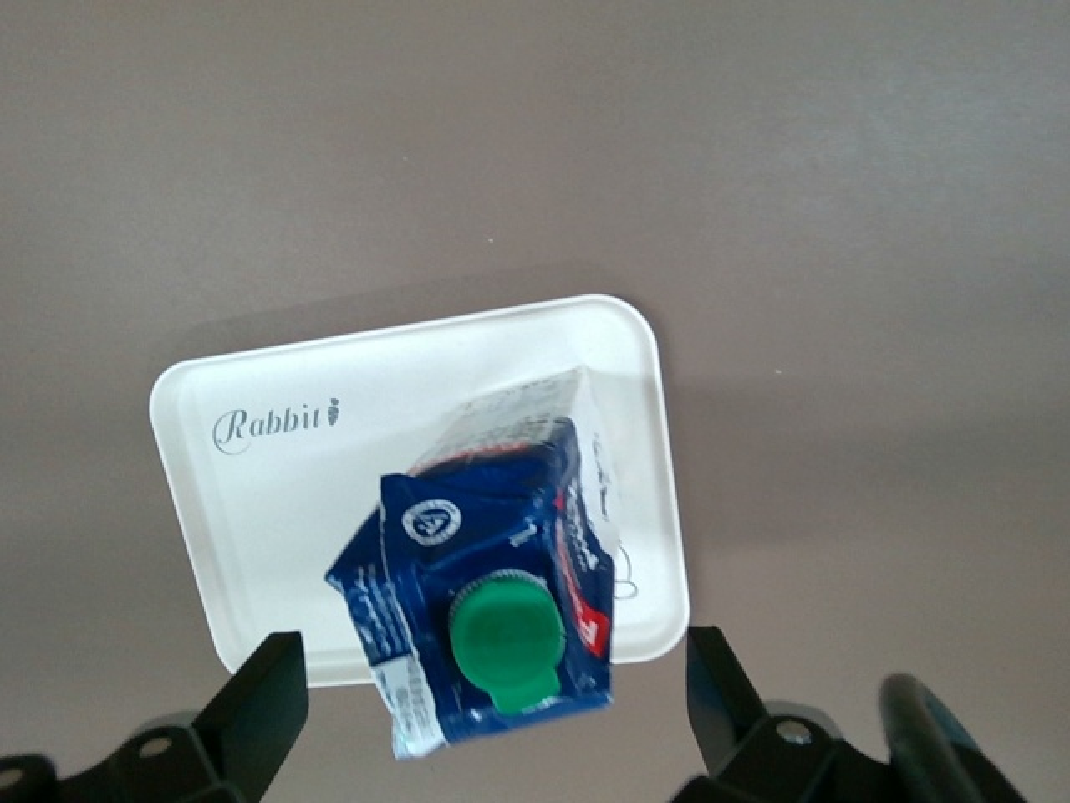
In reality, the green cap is 1.2 inches wide.
